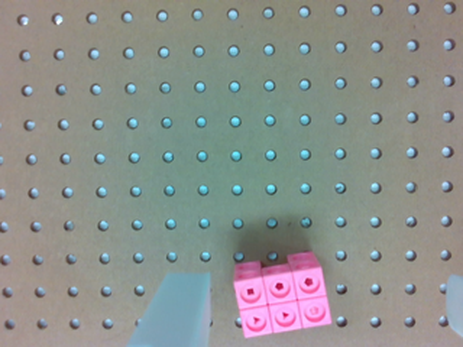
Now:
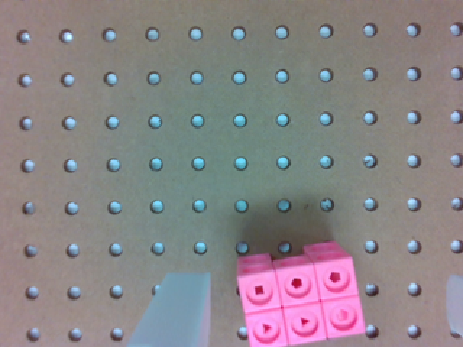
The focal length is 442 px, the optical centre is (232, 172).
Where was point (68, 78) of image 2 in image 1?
[98, 122]
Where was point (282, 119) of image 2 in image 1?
[270, 154]
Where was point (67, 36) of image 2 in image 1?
[97, 89]
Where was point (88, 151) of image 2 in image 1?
[116, 180]
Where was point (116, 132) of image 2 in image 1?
[137, 165]
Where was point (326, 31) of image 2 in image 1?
[305, 84]
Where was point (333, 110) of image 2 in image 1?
[311, 147]
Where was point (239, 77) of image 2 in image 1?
[235, 121]
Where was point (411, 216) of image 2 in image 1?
[373, 231]
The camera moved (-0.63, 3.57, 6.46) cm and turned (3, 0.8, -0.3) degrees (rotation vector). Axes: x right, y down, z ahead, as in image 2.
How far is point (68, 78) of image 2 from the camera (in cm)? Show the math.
Match in image 1: (98, 122)
Lens distortion: small
With the camera's turn undone = (98, 122) rotated by (-3, -0.8, 0.3) degrees = (92, 144)
Parallax in y = 144 - 78 = 66 px
Pixels from centre = 144 - 172 = -28 px
Depth = (focal length * move down - pixels from centre * move ahead) / parallax = (442 * 3.57 - (-28) * 6.46) / 66 = (1577.94 - (-180.88)) / 66 = 1758.82 / 66 = 26.6 cm
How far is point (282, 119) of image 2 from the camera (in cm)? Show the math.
Match in image 1: (270, 154)
Lens distortion: small
With the camera's turn undone = (270, 154) rotated by (-3, -0.8, 0.3) degrees = (264, 177)
Parallax in y = 177 - 119 = 58 px
Pixels from centre = 177 - 172 = 5 px
Depth = (focal length * move down - pixels from centre * move ahead) / parallax = (442 * 3.57 - 5 * 6.46) / 58 = (1577.94 - 32.3) / 58 = 1545.64 / 58 = 26.6 cm
